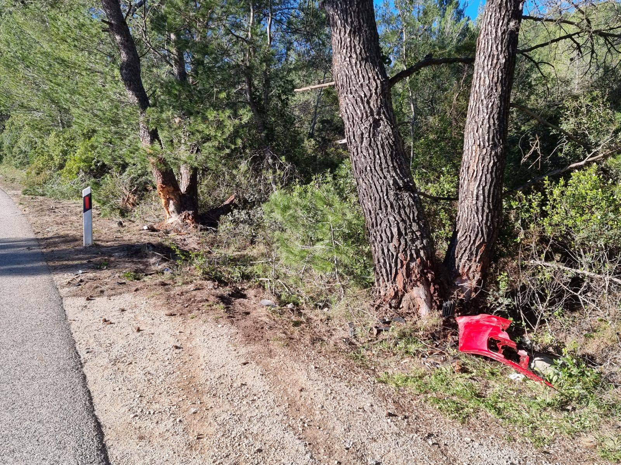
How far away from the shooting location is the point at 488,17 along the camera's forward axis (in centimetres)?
443

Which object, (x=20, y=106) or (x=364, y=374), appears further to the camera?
(x=20, y=106)

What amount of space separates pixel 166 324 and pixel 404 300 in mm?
2710

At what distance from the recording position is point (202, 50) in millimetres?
8211

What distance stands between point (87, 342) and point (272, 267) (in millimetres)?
2675

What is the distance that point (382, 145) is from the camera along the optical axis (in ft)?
14.4

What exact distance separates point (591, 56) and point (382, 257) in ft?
13.4

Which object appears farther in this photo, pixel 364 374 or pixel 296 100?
pixel 296 100

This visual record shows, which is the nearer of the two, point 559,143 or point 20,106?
point 559,143

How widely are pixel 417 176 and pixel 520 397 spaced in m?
3.48

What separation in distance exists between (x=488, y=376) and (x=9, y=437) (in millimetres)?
3915

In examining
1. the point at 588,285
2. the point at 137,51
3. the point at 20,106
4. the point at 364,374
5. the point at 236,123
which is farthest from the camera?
the point at 20,106

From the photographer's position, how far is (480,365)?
13.4 feet

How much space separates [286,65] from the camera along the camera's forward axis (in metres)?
10.1

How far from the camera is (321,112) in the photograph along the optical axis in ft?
60.8

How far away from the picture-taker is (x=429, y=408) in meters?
3.38

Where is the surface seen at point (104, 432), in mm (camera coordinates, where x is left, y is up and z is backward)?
(1453, -1412, -2859)

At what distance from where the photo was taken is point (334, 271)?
525cm

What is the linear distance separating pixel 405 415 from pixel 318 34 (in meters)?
9.61

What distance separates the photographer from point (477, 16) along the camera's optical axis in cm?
1070

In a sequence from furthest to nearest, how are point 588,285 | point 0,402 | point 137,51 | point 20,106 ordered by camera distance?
point 20,106
point 137,51
point 588,285
point 0,402

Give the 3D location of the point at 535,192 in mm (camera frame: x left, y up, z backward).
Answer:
(-2959, 522, -5332)

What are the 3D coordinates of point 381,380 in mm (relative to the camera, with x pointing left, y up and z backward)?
(-662, -1377, -3775)
